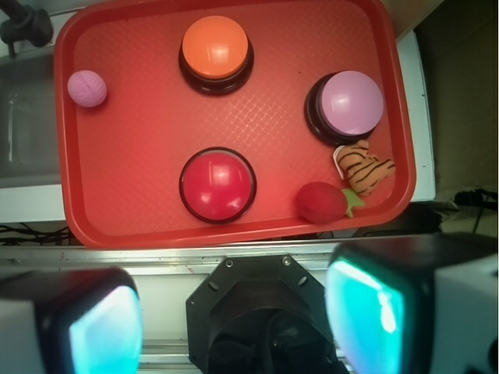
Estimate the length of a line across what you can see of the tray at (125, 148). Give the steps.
Real size ≈ 40.9 cm
Edge pixels: (57, 129), (405, 106)
Size in the image = sqrt((405 - 57)^2 + (129 - 106)^2) = 349 px
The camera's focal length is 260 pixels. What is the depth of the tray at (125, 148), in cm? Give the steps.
Distance = focal length * real size / size in the image = 260 * 40.9 / 349 = 30.5 cm
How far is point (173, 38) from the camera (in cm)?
30.2
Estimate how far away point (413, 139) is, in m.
0.31
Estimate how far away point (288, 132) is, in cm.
30.2
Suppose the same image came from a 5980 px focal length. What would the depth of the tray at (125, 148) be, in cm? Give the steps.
Distance = focal length * real size / size in the image = 5980 * 40.9 / 349 = 700.8 cm
